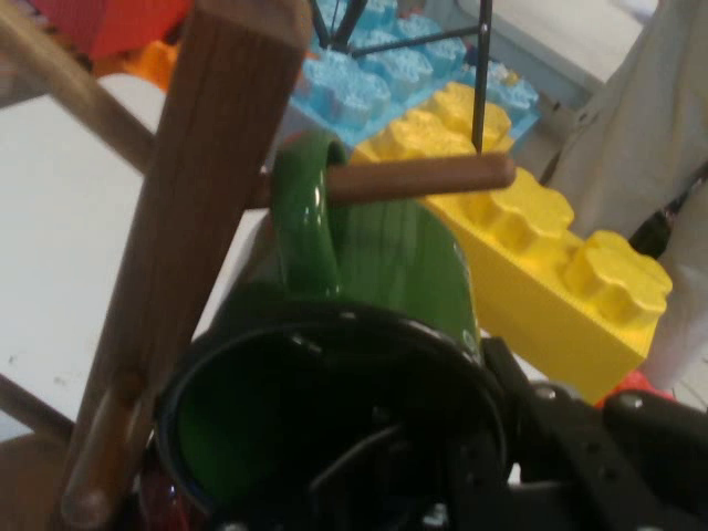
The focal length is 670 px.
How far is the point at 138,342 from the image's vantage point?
16.8 centimetres

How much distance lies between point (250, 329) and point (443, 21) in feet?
4.36

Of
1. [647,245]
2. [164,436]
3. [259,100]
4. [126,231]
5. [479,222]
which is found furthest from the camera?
[647,245]

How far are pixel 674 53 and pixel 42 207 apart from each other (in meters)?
0.81

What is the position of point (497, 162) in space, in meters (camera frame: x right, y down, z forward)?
(0.031, -0.023, 0.148)

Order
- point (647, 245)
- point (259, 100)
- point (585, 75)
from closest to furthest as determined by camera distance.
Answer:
point (259, 100) → point (647, 245) → point (585, 75)

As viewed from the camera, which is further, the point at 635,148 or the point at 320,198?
the point at 635,148

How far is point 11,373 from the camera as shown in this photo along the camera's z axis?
0.37m

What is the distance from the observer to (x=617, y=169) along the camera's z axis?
3.217 ft

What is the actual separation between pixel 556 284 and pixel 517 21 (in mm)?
641

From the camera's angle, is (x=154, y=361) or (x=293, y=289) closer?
(x=293, y=289)

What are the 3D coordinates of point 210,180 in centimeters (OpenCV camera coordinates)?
(-2.9, -1.7, 13.3)

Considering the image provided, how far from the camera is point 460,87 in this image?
1.10 meters

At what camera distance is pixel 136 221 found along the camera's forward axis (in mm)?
142

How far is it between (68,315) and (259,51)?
34.3 cm

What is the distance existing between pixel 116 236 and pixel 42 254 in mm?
51

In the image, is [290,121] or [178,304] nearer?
[178,304]

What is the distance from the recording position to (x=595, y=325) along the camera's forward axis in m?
0.83

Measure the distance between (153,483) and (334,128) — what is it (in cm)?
77.3

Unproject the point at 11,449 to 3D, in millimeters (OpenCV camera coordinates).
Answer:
(-166, 90, 327)

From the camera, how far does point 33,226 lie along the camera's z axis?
0.45 meters

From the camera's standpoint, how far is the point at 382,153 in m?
0.95

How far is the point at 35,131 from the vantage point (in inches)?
20.00
